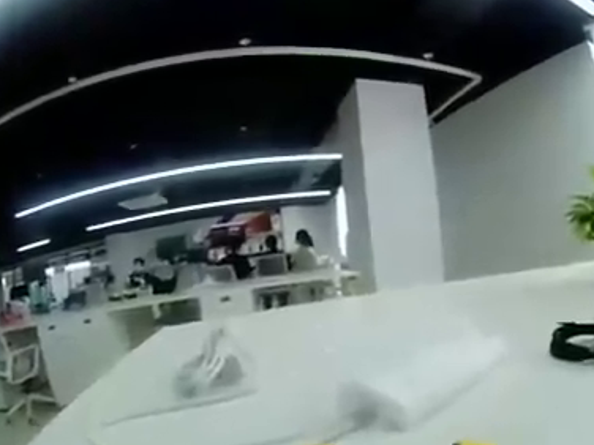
1. Depth to the spot at pixel (533, 38), please.
Roughly 2.10 m.
2. Camera distance of the spot at pixel (477, 89)?
Somewhere near 2.97 m.
3. Which one is less deep in the scene, the spot at pixel (454, 415) or the spot at pixel (359, 253)?
The spot at pixel (454, 415) is in front.
